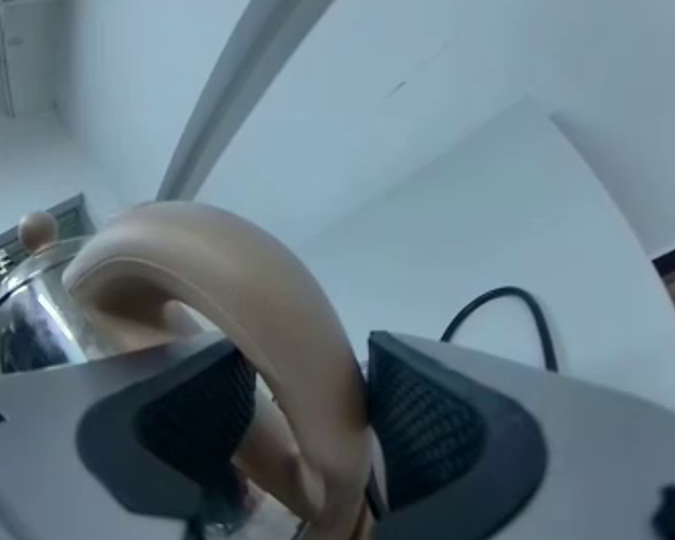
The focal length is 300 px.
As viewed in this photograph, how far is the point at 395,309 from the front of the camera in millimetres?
340

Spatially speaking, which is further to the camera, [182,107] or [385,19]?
[182,107]

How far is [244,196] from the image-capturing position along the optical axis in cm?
140.4

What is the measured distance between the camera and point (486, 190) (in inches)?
15.74

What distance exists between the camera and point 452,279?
305 mm

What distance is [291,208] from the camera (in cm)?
129.4

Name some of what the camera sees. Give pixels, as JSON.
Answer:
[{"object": "curved beige handle", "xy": [268, 313]}]

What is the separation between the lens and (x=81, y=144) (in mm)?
1868

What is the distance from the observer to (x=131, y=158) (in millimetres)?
1502

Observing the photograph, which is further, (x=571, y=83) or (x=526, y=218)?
(x=571, y=83)

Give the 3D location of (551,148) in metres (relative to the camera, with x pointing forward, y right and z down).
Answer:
(0.324, 0.275, -0.137)

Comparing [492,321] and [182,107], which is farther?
[182,107]

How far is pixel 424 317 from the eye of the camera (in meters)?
0.289

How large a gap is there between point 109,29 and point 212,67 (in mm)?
850

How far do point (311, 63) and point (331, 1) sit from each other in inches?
8.34

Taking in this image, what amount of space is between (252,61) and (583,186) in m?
1.096

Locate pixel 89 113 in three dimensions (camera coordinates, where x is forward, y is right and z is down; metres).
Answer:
(1.515, -1.724, -0.969)

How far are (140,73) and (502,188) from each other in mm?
1527
